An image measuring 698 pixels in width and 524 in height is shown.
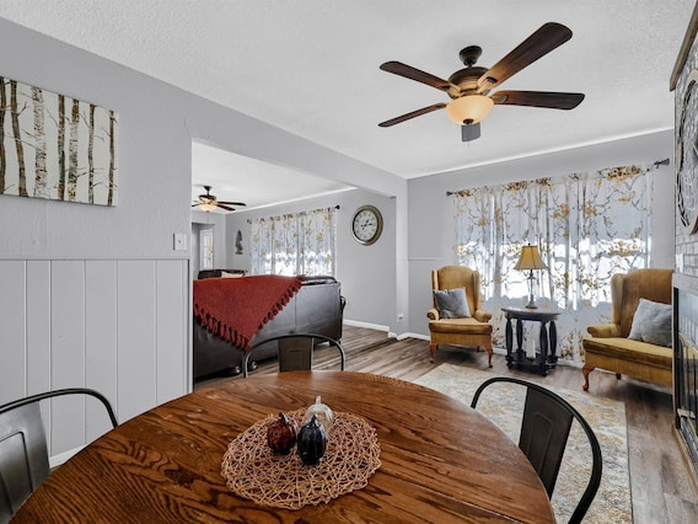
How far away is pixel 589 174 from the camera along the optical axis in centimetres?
360

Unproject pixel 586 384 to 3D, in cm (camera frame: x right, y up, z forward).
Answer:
(205, -105, 296)

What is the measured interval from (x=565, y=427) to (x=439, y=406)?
1.24 feet

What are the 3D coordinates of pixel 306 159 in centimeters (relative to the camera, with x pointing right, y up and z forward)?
(-41, 101, 345)

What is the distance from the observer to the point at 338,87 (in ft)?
8.19

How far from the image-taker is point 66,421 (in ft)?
6.42

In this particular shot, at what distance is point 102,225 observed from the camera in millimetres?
2098

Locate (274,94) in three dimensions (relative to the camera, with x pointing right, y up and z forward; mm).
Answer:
(-544, 1237, 2577)

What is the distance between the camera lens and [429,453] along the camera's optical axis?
0.90 metres

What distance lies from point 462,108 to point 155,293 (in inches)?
87.8

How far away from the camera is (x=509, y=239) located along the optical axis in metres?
4.08

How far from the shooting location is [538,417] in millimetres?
1038

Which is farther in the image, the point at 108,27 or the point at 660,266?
the point at 660,266

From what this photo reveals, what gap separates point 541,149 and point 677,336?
7.85ft

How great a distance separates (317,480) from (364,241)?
4902 mm

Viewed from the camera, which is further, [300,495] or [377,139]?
[377,139]

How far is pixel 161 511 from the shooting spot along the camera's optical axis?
70 centimetres

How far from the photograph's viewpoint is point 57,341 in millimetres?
1920

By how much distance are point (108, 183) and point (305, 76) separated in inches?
55.3

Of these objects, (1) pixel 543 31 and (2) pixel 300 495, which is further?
(1) pixel 543 31

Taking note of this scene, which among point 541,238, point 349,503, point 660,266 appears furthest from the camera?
point 541,238

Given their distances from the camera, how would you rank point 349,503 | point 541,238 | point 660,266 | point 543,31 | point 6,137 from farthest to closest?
point 541,238, point 660,266, point 6,137, point 543,31, point 349,503

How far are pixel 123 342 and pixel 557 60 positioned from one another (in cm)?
319
